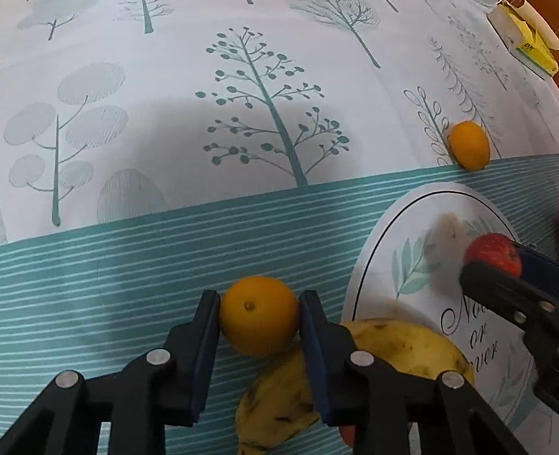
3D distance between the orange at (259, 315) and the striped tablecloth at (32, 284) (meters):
0.110
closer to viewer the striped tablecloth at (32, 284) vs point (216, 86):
striped tablecloth at (32, 284)
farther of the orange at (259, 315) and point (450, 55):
point (450, 55)
